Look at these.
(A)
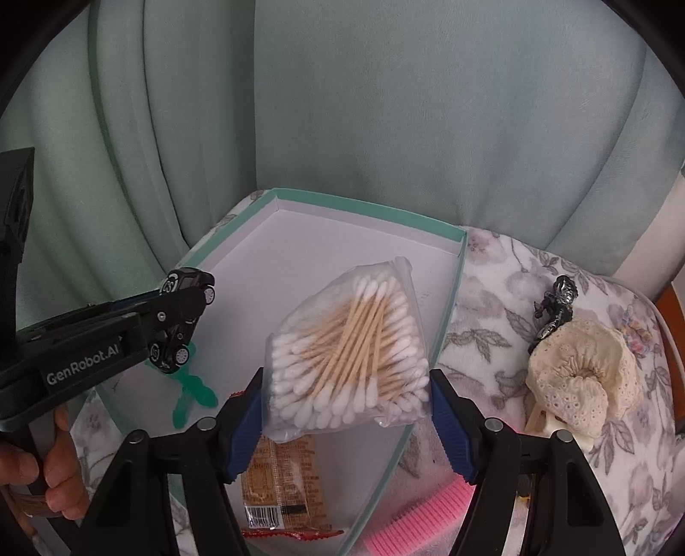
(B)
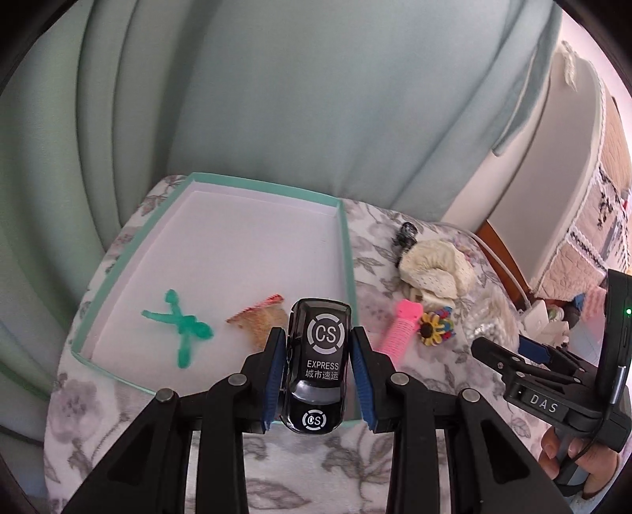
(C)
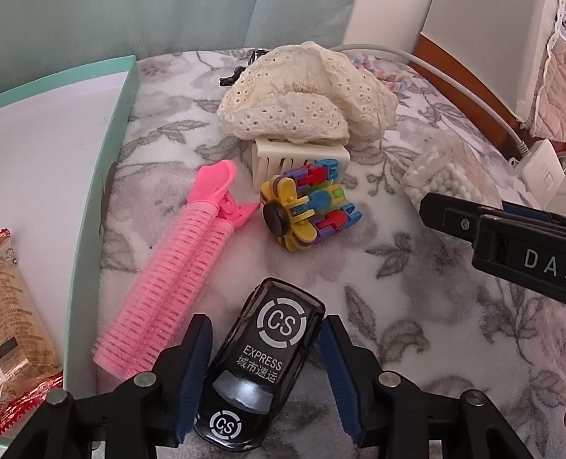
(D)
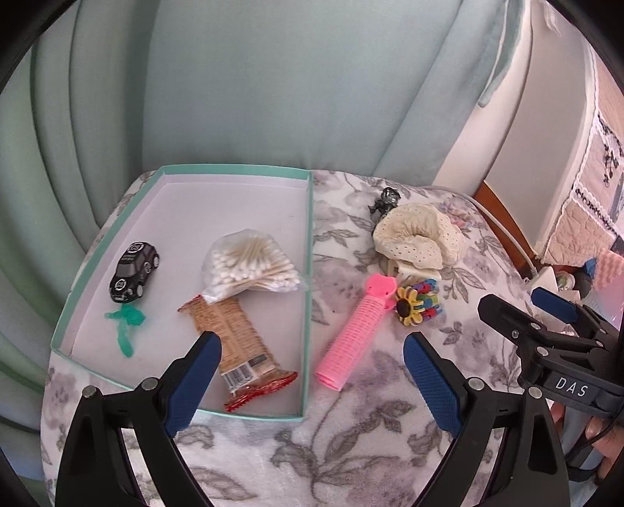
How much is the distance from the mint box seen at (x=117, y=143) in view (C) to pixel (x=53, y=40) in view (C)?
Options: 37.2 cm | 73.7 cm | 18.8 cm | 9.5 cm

18.8 cm

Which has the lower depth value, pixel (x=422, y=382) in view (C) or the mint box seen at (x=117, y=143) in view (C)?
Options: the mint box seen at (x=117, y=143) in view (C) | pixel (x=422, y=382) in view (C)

pixel (x=422, y=382) in view (C)

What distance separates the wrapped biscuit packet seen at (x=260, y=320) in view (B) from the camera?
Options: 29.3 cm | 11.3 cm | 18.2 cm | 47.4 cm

18.2 cm

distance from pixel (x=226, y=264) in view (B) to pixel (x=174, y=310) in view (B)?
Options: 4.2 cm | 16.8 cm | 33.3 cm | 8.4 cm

8.4 cm

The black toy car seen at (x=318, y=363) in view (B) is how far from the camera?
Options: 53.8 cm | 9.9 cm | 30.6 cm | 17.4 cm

9.9 cm

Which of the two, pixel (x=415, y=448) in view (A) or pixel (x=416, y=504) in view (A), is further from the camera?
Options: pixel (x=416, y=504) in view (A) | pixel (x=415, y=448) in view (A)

pixel (x=415, y=448) in view (A)

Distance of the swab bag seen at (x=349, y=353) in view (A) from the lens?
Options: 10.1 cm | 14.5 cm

10.1 cm

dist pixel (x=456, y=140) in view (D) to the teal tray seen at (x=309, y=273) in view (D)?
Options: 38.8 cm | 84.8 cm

38.8 cm

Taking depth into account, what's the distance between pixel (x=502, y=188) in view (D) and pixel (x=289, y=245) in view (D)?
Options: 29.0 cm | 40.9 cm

40.9 cm

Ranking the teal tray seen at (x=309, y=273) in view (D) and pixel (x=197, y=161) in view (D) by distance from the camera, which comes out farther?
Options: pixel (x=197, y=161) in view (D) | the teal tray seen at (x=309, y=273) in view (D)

pixel (x=197, y=161) in view (D)

